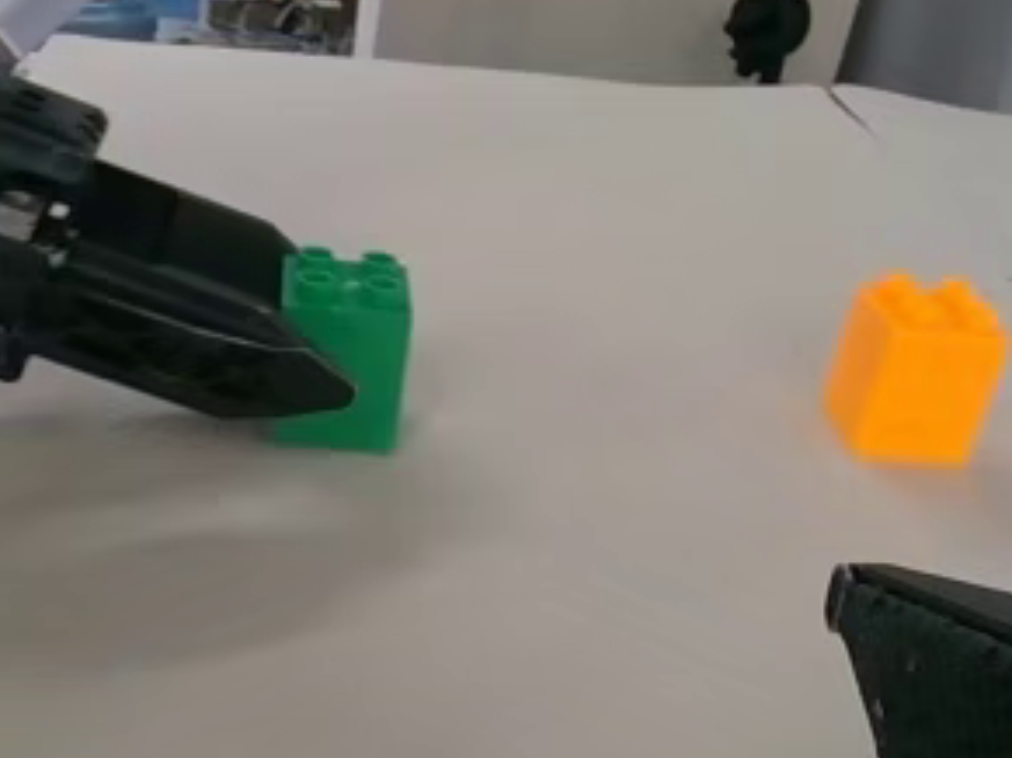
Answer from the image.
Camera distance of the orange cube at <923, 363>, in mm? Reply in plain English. The orange cube at <923, 363> appears at a camera distance of 344 mm.
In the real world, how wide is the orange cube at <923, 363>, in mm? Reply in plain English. Width-wise, the orange cube at <923, 363> comes in at 40 mm.
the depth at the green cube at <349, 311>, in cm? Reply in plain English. In this image, the depth of the green cube at <349, 311> is roughly 31.9 cm.
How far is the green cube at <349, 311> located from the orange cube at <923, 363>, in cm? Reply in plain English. The distance of the green cube at <349, 311> from the orange cube at <923, 363> is about 14.8 cm.
